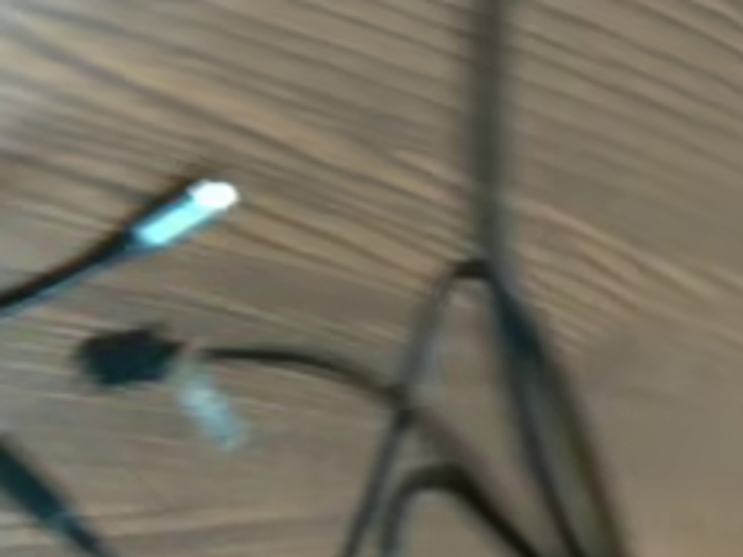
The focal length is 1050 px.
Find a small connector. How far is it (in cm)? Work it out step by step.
Position in the image: (129, 356)
Opposite edges: (82, 364), (181, 350)
Apparent size = √((181 - 82)² + (364 - 350)²) = 100 px
Actual size ≈ 3.2 cm
Depth = focal length · actual size / apparent size = 1050 · 3.2 / 100 = 33.6 cm
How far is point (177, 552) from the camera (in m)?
0.422
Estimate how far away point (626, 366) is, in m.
0.512
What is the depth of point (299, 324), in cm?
37.9
